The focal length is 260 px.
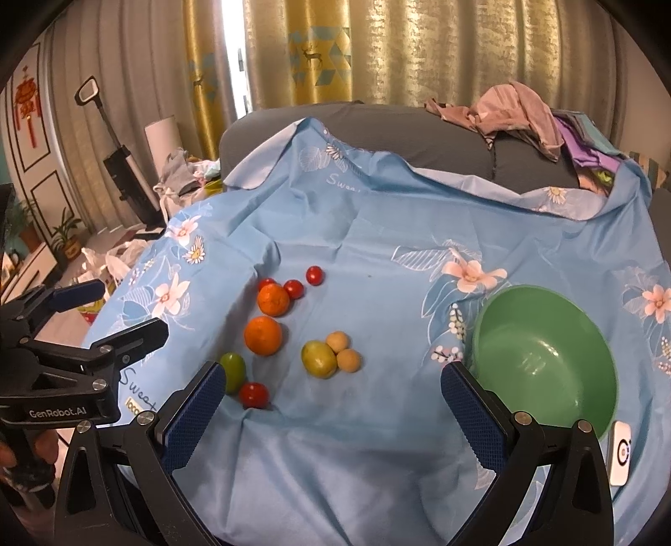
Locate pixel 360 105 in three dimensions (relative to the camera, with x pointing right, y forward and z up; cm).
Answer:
(7.1, 57.8, 49.9)

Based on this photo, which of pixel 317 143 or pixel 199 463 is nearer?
pixel 199 463

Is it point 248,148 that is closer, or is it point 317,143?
point 317,143

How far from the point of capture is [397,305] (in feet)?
1.12

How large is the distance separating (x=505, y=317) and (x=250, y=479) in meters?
0.33

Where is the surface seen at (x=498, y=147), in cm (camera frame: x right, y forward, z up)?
(41.5, 48.4, 35.6)

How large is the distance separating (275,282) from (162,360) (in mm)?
198

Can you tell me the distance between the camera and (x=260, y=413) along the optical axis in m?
0.22

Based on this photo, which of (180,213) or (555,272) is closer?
(555,272)

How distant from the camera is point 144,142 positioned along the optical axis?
0.98 meters

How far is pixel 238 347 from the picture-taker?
0.30 meters

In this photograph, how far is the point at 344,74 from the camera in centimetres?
77.8

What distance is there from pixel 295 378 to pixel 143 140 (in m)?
1.55

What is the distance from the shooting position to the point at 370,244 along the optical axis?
0.39 meters

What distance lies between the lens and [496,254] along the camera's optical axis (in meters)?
0.39

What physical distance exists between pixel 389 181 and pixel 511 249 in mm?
313

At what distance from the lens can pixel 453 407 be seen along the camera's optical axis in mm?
91

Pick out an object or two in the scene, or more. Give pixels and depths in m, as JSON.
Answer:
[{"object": "yellow-green fruit", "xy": [319, 359], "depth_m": 0.259}, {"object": "green fruit", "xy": [233, 371], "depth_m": 0.255}, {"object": "empty green bowl", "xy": [545, 361], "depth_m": 0.239}]
